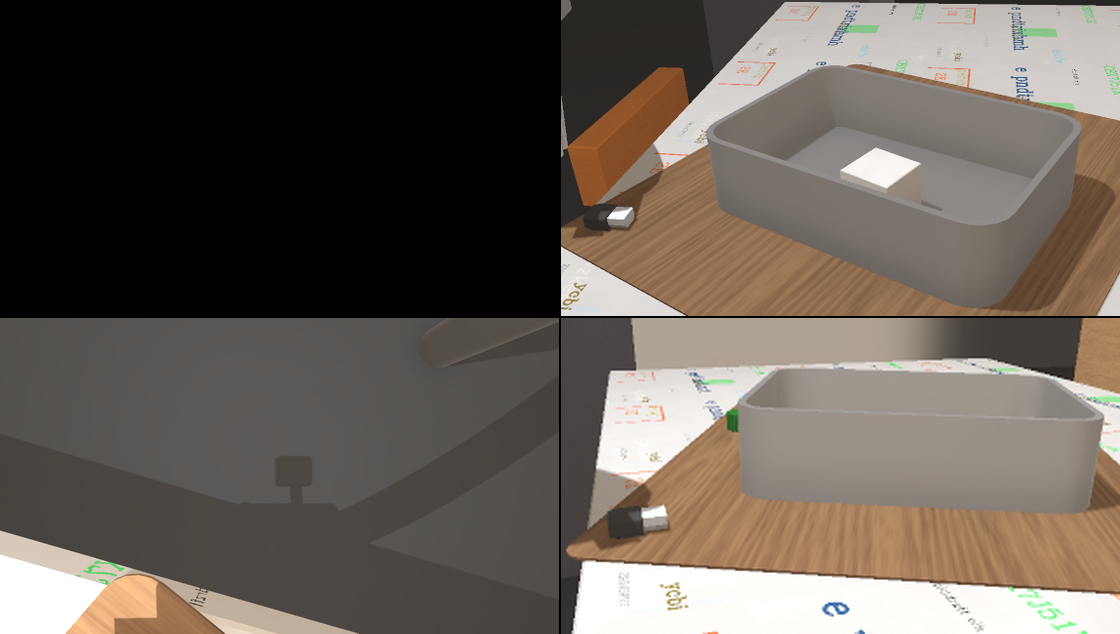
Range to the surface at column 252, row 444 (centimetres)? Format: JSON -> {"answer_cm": 88.9}
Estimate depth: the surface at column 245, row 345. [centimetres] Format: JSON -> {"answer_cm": 86.7}
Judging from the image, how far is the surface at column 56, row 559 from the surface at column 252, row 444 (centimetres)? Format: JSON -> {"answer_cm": 72.5}
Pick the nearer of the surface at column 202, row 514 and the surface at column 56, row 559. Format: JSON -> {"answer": "surface at column 56, row 559"}
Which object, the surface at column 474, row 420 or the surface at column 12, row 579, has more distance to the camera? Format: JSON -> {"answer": "surface at column 474, row 420"}
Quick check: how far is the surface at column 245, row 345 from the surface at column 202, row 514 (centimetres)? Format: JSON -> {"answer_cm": 39.7}
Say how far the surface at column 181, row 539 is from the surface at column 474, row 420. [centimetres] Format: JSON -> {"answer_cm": 73.1}
